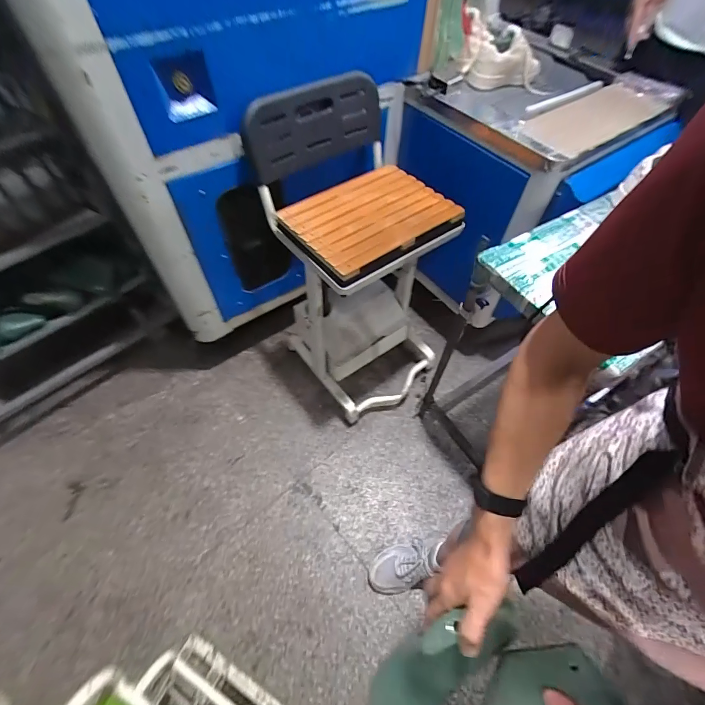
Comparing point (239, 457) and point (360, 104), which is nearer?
point (360, 104)

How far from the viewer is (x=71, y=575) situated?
102.6cm

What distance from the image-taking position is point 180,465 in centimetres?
121.5

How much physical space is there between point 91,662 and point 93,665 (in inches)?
0.43

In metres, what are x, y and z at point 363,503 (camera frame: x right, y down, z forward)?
(0.036, 0.476, 1.171)

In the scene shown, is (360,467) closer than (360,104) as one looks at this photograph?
No

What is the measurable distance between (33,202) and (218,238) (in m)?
0.572

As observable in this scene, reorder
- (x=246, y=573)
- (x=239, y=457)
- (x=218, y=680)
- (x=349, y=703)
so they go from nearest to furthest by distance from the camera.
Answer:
(x=218, y=680) < (x=349, y=703) < (x=246, y=573) < (x=239, y=457)

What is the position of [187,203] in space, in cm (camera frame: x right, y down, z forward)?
(-38.5, -35.0, 87.2)

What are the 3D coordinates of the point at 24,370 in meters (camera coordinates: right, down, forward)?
(-1.074, 0.059, 1.217)

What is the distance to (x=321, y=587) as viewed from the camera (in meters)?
1.041

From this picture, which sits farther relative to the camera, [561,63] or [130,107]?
[561,63]

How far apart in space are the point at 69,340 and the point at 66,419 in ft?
0.889

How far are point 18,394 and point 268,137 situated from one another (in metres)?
1.155

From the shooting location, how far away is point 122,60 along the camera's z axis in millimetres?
623

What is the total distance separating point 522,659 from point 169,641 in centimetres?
97.6

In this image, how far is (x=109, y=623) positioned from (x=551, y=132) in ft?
5.360

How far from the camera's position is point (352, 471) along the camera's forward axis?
48.20 inches

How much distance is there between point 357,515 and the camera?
1.151 m

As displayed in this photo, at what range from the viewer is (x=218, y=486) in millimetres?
1182

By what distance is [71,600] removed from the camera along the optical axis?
39.40 inches

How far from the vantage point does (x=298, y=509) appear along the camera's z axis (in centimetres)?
115.1

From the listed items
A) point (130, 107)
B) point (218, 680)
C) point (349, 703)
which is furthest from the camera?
point (349, 703)
